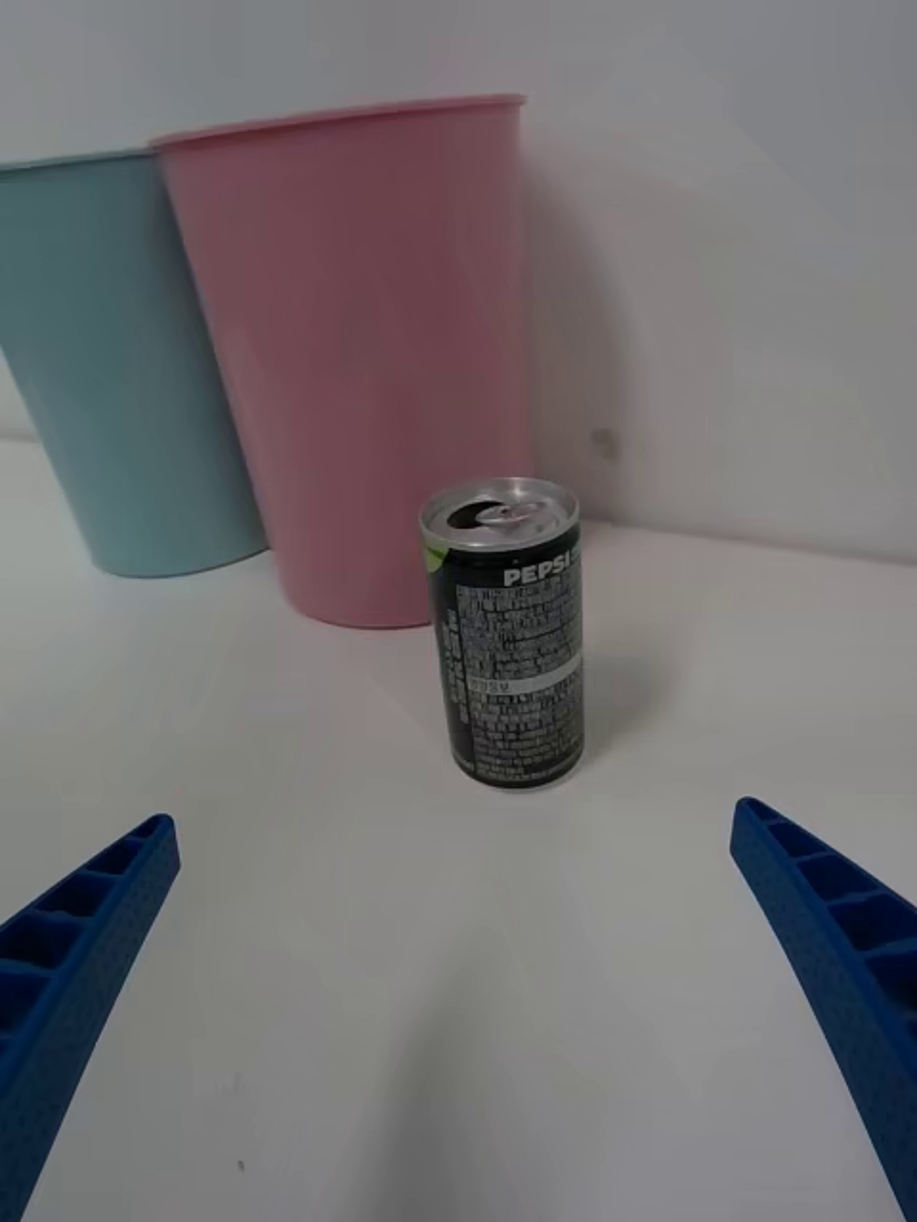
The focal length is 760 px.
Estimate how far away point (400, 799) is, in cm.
28.2
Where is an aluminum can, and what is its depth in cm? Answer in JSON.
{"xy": [509, 634], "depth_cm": 24.3}
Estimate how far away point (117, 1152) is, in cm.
18.7
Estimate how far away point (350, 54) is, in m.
0.395
